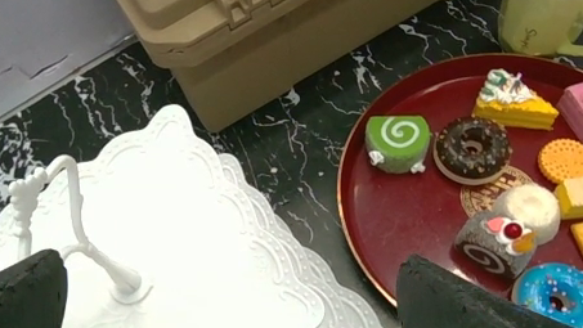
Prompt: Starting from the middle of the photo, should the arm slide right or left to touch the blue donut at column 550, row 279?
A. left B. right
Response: B. right

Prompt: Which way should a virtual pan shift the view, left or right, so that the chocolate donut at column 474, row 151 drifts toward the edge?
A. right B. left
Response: B. left

